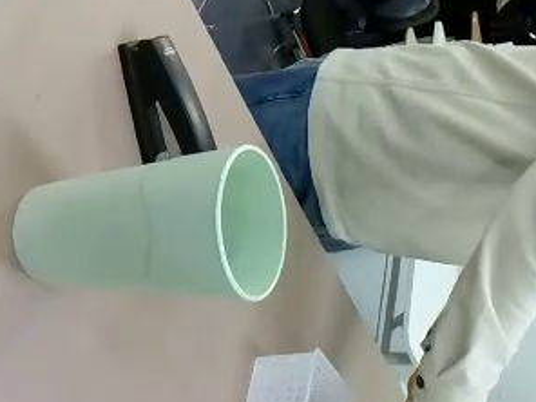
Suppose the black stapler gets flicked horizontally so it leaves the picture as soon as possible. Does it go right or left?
left
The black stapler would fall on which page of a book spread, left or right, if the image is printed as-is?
left
